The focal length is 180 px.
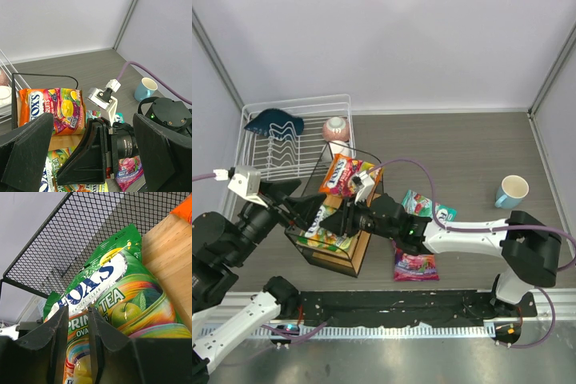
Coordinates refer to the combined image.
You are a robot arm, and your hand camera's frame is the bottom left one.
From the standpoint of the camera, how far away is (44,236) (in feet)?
1.710

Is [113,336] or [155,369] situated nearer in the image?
[155,369]

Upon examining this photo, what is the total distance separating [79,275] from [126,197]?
0.379 m

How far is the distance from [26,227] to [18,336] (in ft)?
1.048

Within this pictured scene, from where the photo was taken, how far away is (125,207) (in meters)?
0.461

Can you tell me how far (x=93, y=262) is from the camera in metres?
0.172

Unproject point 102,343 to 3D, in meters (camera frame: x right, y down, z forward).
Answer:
(0.003, 0.023, 0.072)

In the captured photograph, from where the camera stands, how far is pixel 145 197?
1.387 ft

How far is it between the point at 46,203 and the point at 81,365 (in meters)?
0.462

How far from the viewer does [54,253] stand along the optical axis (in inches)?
22.66

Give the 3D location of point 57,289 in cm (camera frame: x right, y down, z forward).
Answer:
(-11.9, 0.4, 55.3)

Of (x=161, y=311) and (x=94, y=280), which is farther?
(x=94, y=280)

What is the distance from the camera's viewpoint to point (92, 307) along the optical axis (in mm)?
142

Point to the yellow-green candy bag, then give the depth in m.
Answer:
[125, 304], 0.126 m

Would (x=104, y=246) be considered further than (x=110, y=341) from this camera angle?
Yes

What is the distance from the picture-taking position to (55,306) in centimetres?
17.8

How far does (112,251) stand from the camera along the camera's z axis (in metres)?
0.159

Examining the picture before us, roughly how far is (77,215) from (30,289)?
371mm
